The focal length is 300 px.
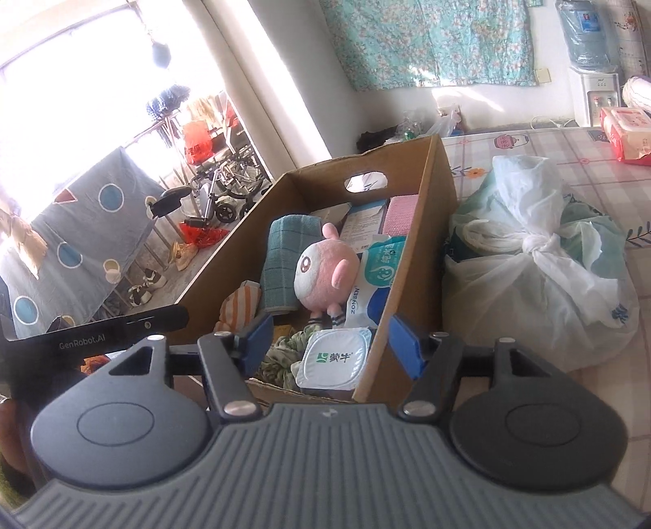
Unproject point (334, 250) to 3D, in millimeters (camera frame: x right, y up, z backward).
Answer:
(5, -1, -376)

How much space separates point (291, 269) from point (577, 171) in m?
0.523

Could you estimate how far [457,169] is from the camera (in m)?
0.569

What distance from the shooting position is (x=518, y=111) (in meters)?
1.505

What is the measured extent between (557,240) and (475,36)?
1.777 meters

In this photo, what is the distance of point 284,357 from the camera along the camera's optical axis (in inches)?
12.66

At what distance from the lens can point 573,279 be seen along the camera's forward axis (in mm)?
180

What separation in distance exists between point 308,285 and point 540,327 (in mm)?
261

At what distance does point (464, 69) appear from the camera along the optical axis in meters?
1.492

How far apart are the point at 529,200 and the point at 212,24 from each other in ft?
6.136

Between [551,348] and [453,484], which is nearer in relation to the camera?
[453,484]

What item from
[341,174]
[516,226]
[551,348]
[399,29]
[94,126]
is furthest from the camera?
[94,126]

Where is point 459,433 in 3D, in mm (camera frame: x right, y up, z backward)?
(25, -36, -47)

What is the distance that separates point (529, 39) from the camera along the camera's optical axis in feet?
3.747

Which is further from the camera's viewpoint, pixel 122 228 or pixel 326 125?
pixel 122 228

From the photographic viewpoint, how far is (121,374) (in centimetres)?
6.5

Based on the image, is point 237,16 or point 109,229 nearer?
point 237,16

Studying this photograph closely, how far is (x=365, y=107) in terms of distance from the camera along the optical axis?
6.461 feet

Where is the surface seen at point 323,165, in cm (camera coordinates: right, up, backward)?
(-1.2, 14.7, -52.9)

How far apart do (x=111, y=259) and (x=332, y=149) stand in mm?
1864

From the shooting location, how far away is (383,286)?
34.3 centimetres

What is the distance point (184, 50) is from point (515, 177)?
255.8cm

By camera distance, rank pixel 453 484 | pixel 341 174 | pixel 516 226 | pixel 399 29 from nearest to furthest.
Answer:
pixel 453 484
pixel 516 226
pixel 341 174
pixel 399 29
